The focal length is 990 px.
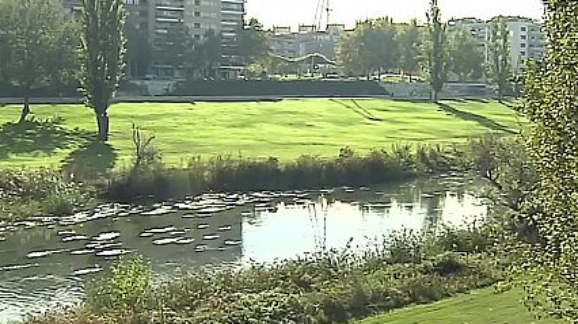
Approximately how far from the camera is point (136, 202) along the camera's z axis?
157ft

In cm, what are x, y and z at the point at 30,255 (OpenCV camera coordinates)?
(-927, 336, 3580)

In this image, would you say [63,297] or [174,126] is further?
[174,126]

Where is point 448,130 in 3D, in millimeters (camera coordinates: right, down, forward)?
(12596, -2463, 77541)

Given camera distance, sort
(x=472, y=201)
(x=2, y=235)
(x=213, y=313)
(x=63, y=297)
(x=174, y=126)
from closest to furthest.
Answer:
(x=213, y=313)
(x=63, y=297)
(x=2, y=235)
(x=472, y=201)
(x=174, y=126)

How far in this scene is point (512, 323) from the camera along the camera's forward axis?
20.2 meters

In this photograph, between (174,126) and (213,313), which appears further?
(174,126)

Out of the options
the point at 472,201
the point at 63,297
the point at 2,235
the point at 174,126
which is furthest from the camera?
the point at 174,126

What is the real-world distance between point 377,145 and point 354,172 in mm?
9364

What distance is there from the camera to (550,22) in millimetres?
9953

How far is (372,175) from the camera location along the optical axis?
5644 centimetres

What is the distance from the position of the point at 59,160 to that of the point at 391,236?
27318 millimetres

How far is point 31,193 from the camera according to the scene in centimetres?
4651

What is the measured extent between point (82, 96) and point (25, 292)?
50.6 meters

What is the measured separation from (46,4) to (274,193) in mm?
33858

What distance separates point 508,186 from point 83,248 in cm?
1588

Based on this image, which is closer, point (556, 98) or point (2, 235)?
point (556, 98)

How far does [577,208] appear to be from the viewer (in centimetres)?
949

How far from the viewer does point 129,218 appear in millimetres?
43718

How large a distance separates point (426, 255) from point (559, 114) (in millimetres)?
19861

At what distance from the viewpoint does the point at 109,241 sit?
38.3m

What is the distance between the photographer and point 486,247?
99.7ft

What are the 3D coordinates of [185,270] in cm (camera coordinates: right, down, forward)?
(-333, 349, 3191)
